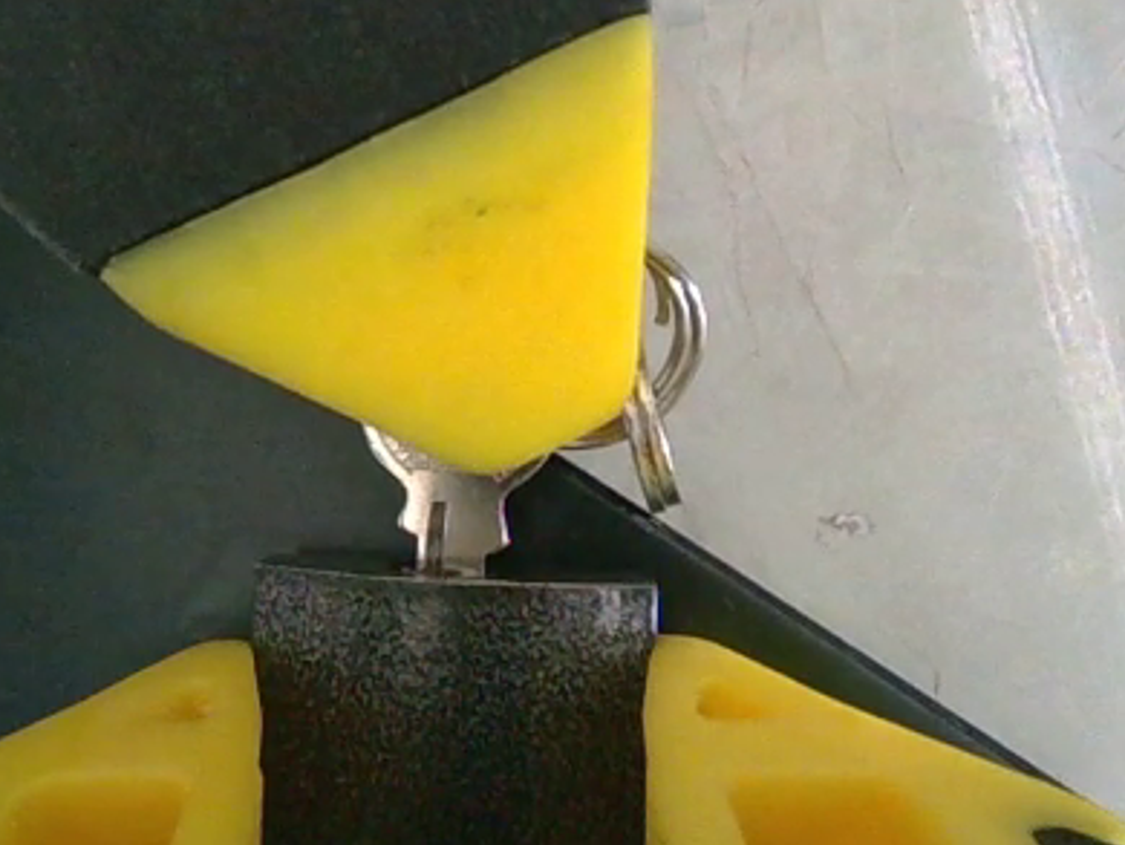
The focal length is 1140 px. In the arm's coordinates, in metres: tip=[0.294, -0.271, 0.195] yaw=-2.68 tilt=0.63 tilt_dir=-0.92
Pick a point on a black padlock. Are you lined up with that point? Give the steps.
Black padlock: at (451, 814)
Where the gripper would land if it went straight down: (454, 711)
Error right in the image ≈ 0.001 m
Error up in the image ≈ -0.005 m
Image right, in the arm's axes = (cos(yaw), sin(yaw)) = (cos(-2.68), sin(-2.68)) = (-0.895, -0.445)
Image up, in the arm's axes = (-sin(yaw), cos(yaw)) = (0.445, -0.895)
Move = error right × image right + error up × image up = 0.001 × (-0.895, -0.445) + (-0.005) × (0.445, -0.895) = (-0.003, 0.004) m
Goal = tip + move = (0.294, -0.271) + (-0.003, 0.004) = (0.291, -0.267) m
Distance to move = √((-0.003)² + 0.004²) = 0.005 m
Lined up (within 0.02 m)? 0.005 < 0.02, so yes
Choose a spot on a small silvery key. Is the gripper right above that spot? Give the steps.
Small silvery key: at (457, 506)
Where the gripper would land if it went straight down: (454, 711)
Error right in the image ≈ 0.000 m
Error up in the image ≈ 0.017 m
Image right, in the arm's axes = (cos(yaw), sin(yaw)) = (cos(-2.68), sin(-2.68)) = (-0.895, -0.445)
Image up, in the arm's axes = (-sin(yaw), cos(yaw)) = (0.445, -0.895)
Move = error right × image right + error up × image up = 0.000 × (-0.895, -0.445) + 0.017 × (0.445, -0.895) = (0.008, -0.015) m
Goal = tip + move = (0.294, -0.271) + (0.008, -0.015) = (0.302, -0.286) m
Distance to move = √(0.008² + (-0.015)²) = 0.017 m
Lined up (within 0.02 m)? 0.017 < 0.02, so yes
